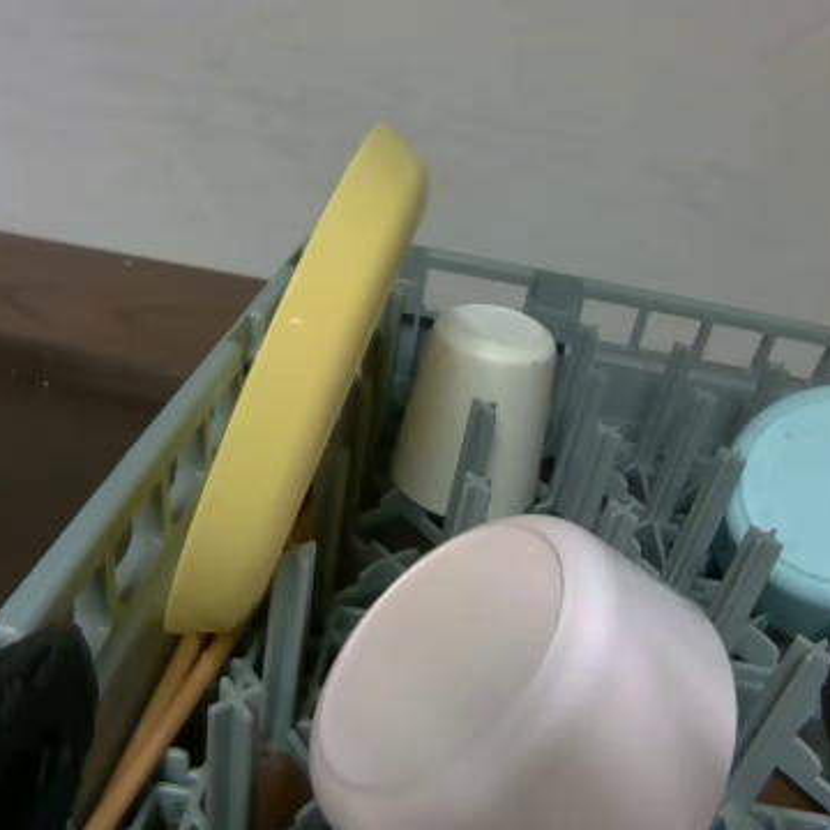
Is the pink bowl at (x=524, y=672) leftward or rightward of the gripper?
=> right
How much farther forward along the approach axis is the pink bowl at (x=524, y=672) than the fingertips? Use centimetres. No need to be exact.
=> roughly 6 cm
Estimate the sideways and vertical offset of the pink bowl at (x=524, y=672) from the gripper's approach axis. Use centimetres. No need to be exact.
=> right: 2 cm; down: 5 cm
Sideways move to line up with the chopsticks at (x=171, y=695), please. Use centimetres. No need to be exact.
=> left: 9 cm
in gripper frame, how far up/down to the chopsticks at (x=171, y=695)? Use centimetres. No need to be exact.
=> down: 12 cm
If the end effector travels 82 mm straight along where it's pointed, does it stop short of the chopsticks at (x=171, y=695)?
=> yes
